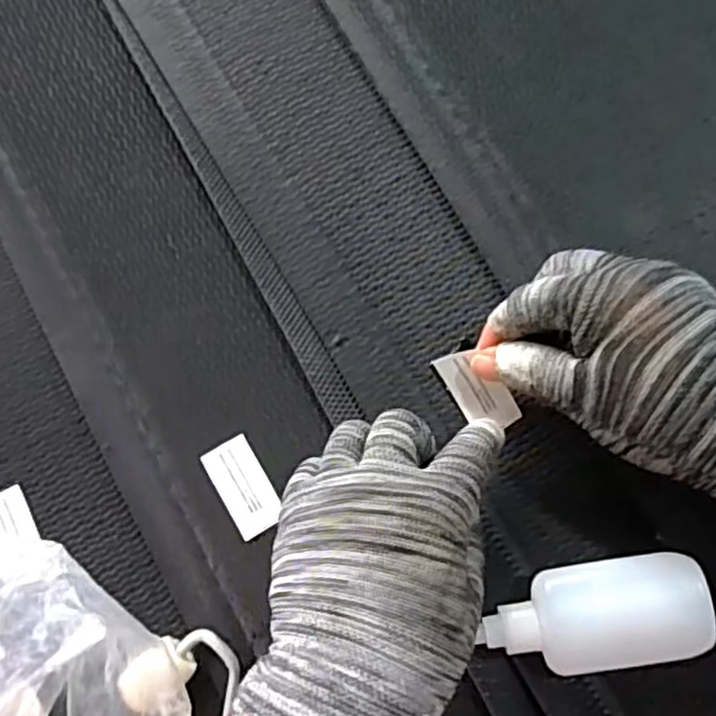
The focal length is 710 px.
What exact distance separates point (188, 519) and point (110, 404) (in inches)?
3.01

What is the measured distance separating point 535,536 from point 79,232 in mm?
296

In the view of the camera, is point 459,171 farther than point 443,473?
Yes

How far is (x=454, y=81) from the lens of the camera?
1.266 feet

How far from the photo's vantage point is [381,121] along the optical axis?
15.71 inches

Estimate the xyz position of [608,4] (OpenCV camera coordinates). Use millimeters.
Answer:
(136, -192, 390)

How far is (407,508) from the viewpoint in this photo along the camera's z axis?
26.8 centimetres

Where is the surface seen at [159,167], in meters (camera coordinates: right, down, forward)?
(-0.115, -0.110, 0.411)

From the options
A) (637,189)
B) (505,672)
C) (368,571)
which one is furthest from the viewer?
(637,189)

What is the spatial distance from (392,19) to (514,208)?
127mm

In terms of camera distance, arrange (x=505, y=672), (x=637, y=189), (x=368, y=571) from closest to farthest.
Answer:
(x=368, y=571) < (x=505, y=672) < (x=637, y=189)

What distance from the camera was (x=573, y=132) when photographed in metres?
0.376

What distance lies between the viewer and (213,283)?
398 mm

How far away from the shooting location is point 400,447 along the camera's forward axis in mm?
294

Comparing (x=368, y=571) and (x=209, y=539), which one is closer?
(x=368, y=571)

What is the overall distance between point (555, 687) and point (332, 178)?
11.02 inches

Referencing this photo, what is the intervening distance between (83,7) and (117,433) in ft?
0.845

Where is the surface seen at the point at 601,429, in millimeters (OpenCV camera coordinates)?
(101, 30, 296)

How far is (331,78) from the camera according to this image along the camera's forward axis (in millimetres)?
404

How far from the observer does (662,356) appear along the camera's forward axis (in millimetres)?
274

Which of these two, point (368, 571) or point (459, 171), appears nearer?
point (368, 571)

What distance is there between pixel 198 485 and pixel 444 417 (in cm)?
13.3

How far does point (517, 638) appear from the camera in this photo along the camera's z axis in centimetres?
31.9
